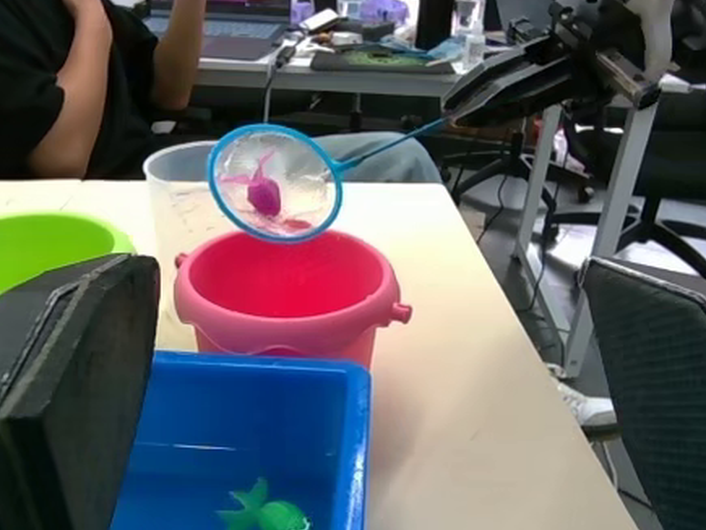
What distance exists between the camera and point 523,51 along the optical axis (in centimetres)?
36.4

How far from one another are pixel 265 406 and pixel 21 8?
2.717 feet

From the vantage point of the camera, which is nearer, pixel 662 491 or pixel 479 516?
pixel 662 491

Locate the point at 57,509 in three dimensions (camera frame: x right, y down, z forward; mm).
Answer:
(-29, 24, 60)

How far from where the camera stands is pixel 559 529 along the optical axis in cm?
29.2

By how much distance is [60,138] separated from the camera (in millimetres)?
847

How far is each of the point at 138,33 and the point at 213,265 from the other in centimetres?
88.1

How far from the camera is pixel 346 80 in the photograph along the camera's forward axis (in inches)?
44.76

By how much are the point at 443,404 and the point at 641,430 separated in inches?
11.57

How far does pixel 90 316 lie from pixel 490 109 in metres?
0.331

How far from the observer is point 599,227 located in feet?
4.388

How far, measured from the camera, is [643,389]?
8.2 cm

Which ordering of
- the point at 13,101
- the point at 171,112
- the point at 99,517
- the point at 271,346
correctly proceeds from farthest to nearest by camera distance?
the point at 171,112 > the point at 13,101 > the point at 271,346 > the point at 99,517

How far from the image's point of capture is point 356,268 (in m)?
0.349

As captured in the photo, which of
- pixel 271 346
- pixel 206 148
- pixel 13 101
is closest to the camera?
pixel 271 346

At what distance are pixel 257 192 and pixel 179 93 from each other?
816 millimetres

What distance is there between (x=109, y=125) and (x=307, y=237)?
2.392ft

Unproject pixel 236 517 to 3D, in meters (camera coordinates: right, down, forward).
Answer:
(-0.049, 0.107, 0.262)

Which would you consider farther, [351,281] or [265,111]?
[265,111]

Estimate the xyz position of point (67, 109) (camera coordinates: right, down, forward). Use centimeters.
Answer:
(-37.7, -20.4, 84.8)

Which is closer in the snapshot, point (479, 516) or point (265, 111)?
point (479, 516)

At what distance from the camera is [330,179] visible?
0.356 meters

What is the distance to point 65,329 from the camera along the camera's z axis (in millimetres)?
65
